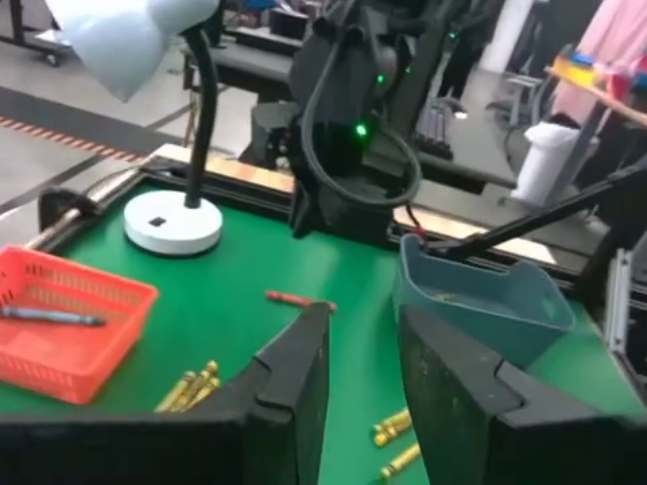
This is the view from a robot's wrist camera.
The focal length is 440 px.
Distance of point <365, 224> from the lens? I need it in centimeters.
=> Approximately 67.1 cm
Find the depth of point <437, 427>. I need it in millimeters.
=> Approximately 79 mm
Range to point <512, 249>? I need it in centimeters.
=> Approximately 78.0 cm
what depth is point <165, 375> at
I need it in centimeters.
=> Approximately 40.0 cm
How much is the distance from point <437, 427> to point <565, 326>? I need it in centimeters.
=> Approximately 48.4 cm
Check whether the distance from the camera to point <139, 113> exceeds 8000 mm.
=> No
